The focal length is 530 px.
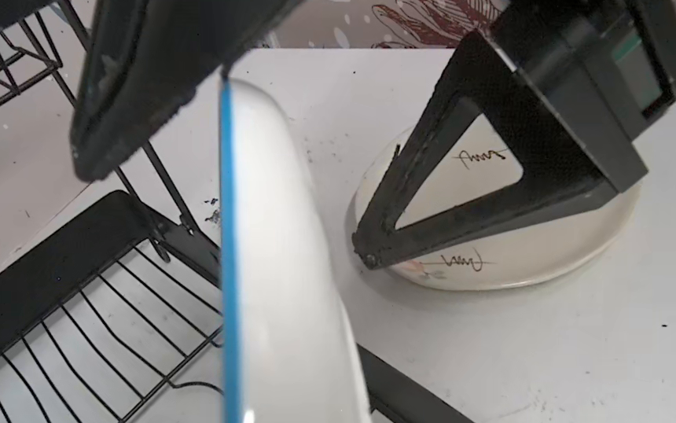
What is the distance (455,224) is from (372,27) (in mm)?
599

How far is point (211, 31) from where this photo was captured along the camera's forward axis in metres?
0.081

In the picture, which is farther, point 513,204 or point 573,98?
point 513,204

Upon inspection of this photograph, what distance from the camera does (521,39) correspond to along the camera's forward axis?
0.108 meters

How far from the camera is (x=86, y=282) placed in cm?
43.6

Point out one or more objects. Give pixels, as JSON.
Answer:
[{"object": "blue-rimmed white plate", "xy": [298, 357]}]

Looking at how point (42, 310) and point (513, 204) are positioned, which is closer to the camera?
point (513, 204)

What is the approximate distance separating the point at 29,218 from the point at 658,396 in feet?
2.030

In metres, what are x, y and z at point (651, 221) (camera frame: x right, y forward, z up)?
(0.205, 0.345, -0.008)

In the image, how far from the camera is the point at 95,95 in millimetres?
110

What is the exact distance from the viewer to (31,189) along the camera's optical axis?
1.980 feet

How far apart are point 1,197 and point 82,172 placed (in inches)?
22.00

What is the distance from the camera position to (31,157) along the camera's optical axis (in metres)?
0.605

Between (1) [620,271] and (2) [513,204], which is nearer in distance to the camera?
(2) [513,204]

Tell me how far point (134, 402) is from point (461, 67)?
11.37 inches

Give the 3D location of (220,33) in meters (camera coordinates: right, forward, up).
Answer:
(-0.017, 0.081, 0.024)

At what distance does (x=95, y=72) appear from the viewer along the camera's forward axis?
0.359 ft

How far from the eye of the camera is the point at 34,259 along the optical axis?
40.8cm
